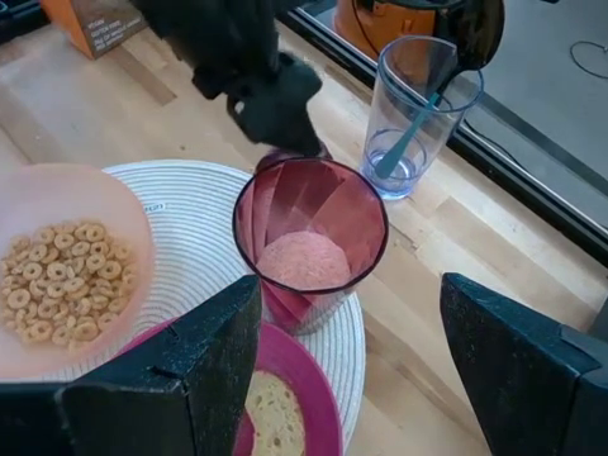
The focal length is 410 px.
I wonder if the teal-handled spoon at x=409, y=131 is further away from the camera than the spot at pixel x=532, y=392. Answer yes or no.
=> Yes.
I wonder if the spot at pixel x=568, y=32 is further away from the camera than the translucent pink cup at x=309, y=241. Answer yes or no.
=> Yes.
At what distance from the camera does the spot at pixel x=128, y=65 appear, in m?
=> 0.512 m.
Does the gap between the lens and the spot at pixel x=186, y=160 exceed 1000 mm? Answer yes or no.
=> No.
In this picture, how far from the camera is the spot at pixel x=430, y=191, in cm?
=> 45.3 cm.
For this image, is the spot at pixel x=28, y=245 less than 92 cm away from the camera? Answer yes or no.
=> Yes.
